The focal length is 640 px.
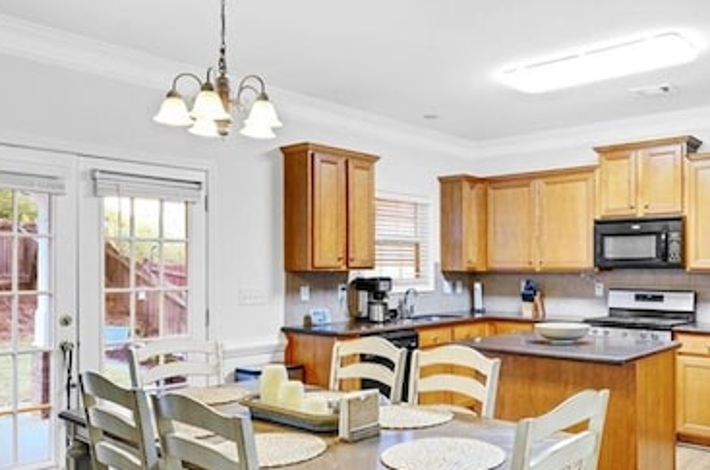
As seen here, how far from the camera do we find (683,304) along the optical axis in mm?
4913

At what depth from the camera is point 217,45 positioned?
393cm

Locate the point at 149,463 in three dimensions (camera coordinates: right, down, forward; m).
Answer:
(-0.60, 0.68, 1.96)

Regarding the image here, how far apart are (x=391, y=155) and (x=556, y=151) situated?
1.59 meters

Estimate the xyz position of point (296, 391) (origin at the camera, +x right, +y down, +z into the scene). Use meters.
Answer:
(-0.20, 0.57, 2.35)

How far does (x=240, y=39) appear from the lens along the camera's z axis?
149 inches

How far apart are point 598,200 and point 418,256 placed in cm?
175

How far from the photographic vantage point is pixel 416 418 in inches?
91.2

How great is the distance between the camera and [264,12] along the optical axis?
3.39 meters

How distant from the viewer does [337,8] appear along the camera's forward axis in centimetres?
328

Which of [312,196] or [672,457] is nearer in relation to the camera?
[672,457]

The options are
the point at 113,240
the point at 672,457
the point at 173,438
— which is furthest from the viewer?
the point at 113,240

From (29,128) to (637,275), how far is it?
456 centimetres

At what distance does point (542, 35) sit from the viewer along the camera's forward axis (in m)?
3.53

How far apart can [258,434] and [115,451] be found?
442 mm

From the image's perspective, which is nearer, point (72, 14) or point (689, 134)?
point (72, 14)

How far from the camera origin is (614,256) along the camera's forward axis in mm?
5103

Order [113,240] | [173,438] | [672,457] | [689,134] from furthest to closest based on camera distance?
[689,134] > [113,240] > [672,457] > [173,438]

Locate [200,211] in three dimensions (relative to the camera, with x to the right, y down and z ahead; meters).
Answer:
(-1.00, -0.14, 4.41)

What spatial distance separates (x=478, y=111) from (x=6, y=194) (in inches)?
131

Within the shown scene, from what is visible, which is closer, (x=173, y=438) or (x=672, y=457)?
(x=173, y=438)

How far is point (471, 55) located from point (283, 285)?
84.4 inches

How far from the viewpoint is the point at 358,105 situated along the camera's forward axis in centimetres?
514
